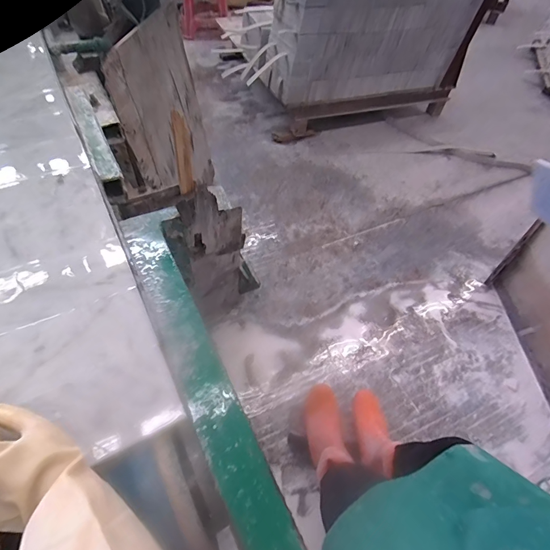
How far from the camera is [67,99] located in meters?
0.756

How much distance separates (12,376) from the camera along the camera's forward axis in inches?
15.88

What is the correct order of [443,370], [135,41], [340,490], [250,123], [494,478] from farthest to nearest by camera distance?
[250,123]
[443,370]
[135,41]
[340,490]
[494,478]

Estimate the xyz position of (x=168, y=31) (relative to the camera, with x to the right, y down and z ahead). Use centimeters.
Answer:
(-34.4, -78.9, 114.2)

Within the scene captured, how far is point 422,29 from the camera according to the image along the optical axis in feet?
5.384

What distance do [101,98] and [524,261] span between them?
4.767 ft

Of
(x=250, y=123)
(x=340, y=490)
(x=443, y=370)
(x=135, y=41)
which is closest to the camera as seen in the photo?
(x=340, y=490)

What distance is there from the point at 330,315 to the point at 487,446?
0.625 metres

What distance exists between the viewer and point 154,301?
51.2cm

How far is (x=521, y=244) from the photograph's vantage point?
4.236 ft

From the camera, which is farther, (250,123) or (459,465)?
(250,123)

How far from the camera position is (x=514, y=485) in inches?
20.58

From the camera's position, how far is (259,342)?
124.2 cm

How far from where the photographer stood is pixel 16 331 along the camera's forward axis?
44.2 cm

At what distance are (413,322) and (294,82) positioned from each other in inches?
48.01

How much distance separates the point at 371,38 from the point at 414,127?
58.3 cm

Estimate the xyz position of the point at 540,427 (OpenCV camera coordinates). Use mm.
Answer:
(830, 476, 1124)

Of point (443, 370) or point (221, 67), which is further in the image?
point (221, 67)

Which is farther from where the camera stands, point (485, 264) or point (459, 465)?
point (485, 264)

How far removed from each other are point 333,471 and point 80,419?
0.578 m

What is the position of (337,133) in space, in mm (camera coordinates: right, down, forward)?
(337, -766, 1916)

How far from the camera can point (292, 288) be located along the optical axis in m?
1.397

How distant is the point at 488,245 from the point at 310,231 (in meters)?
0.797
